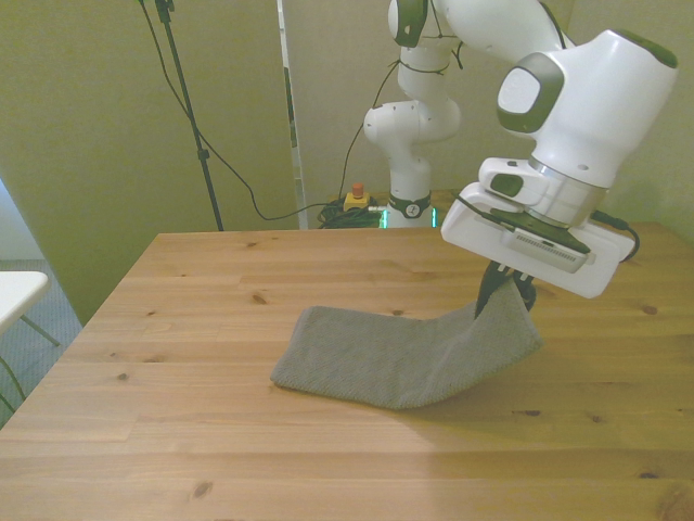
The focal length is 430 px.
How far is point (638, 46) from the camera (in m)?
0.383
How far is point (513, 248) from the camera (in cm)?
50.1
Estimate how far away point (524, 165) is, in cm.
47.4
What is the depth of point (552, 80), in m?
0.440
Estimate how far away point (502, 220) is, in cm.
49.4
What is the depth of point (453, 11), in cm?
63.4
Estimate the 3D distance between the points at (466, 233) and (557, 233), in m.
0.098
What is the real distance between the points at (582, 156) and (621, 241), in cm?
12.2
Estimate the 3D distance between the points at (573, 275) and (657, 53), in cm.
23.0
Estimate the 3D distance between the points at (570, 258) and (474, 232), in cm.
11.0
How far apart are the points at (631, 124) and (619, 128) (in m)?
0.011
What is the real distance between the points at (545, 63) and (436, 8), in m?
0.342
